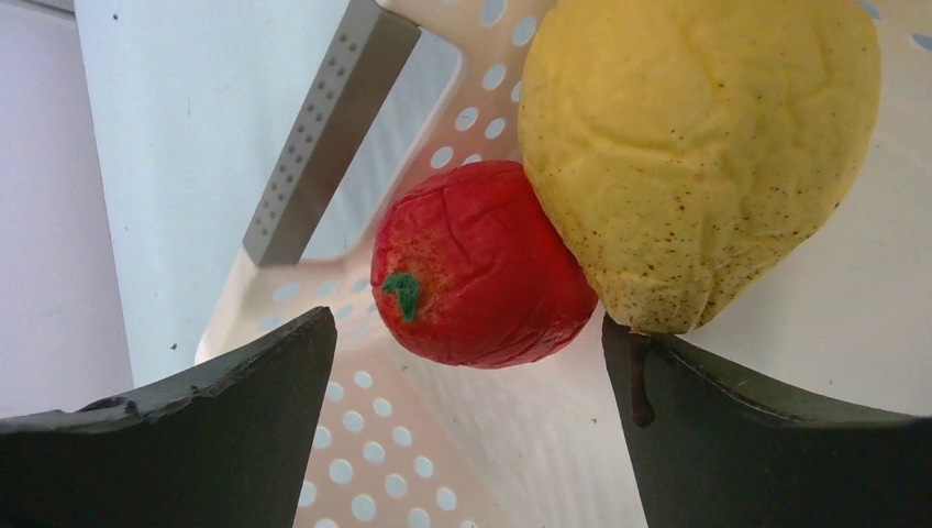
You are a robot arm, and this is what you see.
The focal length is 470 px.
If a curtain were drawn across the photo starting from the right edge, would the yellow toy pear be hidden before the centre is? Yes.
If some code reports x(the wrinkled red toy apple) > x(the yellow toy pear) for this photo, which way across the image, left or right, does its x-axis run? Left.
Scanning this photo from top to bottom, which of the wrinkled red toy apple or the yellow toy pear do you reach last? The wrinkled red toy apple.
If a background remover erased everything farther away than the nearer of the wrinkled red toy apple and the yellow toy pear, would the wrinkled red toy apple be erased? Yes.
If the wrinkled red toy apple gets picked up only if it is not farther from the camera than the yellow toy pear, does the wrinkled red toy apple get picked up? No.
